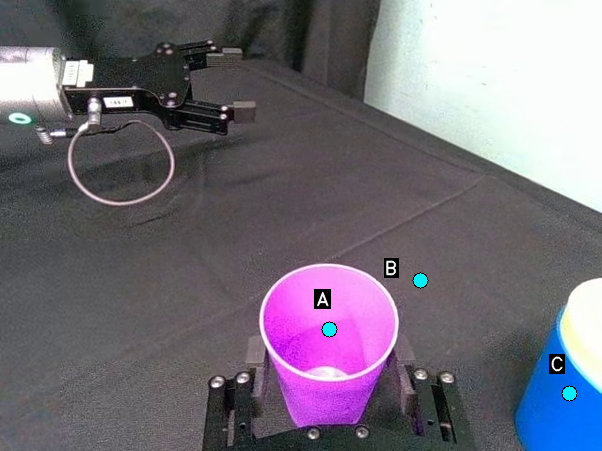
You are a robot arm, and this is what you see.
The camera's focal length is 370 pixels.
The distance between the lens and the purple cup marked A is 21.6 centimetres.
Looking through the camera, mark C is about 15.4 centimetres away.
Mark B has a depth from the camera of 29.5 centimetres.
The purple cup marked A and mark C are 11.5 centimetres apart.
